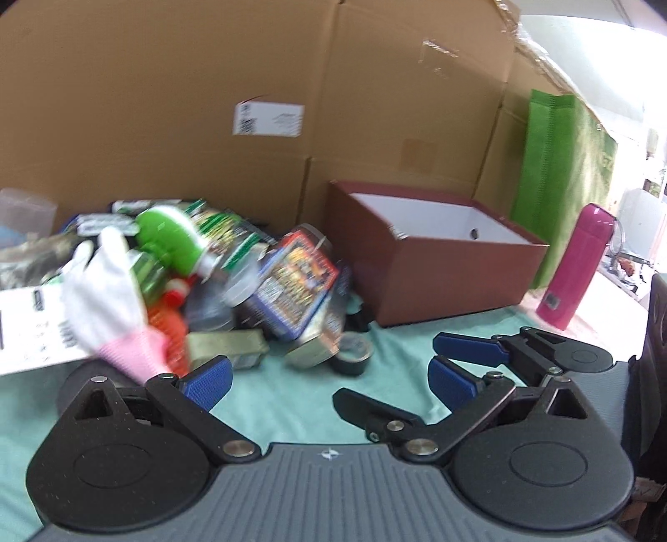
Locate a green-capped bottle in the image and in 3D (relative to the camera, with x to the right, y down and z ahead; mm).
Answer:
(171, 238), at (-121, -35, 215)

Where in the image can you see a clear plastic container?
[25, 209]

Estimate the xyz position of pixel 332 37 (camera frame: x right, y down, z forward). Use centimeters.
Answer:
(0.4, -29.4, 28.5)

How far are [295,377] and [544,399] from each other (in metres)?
0.20

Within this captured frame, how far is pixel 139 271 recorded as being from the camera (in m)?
0.19

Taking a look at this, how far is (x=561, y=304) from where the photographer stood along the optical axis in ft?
1.20

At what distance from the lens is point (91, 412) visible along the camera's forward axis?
69 mm

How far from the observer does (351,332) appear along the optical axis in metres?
0.30

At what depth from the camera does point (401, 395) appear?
9.63 inches

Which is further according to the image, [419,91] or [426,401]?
[419,91]

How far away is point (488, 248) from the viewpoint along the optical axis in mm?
311

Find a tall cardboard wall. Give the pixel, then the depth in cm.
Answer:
(250, 84), 29.2 cm

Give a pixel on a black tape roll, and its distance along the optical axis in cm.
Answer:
[352,355], 25.5 cm

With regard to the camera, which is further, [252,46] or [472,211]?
[472,211]

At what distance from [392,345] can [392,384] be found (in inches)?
1.71

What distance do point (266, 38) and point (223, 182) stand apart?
0.18 meters

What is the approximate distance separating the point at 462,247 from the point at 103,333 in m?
0.32

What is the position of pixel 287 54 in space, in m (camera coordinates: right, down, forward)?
(-0.048, -0.263, 0.284)

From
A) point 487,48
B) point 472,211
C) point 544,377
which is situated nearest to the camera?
point 544,377

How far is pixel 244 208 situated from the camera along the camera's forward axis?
14.96 inches

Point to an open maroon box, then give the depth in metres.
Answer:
(438, 250), 0.285 metres

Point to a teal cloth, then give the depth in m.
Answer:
[292, 400], 0.219 m

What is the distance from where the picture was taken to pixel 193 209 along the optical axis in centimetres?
28.5
